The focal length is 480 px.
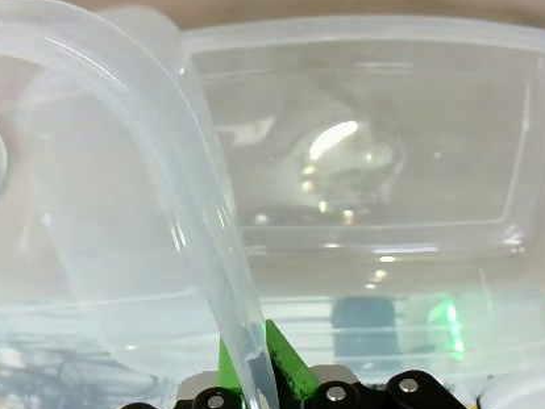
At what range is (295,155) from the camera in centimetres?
31.3

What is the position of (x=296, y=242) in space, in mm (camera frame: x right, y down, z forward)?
(18, 28, 351)

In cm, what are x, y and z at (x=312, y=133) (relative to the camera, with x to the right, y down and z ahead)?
(2.6, -4.5, 30.3)

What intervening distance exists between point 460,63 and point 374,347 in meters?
0.24

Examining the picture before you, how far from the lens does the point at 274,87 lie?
28.8cm

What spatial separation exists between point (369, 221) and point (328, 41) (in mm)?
132

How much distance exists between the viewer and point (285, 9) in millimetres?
262

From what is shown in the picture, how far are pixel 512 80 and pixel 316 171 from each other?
144 millimetres

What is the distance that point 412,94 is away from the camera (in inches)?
11.23

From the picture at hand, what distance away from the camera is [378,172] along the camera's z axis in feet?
1.04

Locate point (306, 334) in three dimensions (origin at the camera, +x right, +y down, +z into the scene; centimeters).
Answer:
(2.9, 10.8, 38.8)

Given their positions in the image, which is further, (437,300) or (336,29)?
(437,300)

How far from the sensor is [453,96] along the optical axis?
0.930 ft

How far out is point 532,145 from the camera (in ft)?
0.97

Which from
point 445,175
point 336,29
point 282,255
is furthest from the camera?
point 282,255

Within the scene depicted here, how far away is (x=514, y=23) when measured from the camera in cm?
25.5

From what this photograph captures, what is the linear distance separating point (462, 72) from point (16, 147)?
29.0 centimetres

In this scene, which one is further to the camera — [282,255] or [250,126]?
[282,255]

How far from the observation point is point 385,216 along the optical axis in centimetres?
33.5

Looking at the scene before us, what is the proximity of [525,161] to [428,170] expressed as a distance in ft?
0.24

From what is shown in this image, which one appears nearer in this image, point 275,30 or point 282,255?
point 275,30

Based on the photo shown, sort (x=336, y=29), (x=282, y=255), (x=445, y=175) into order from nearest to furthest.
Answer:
(x=336, y=29) → (x=445, y=175) → (x=282, y=255)
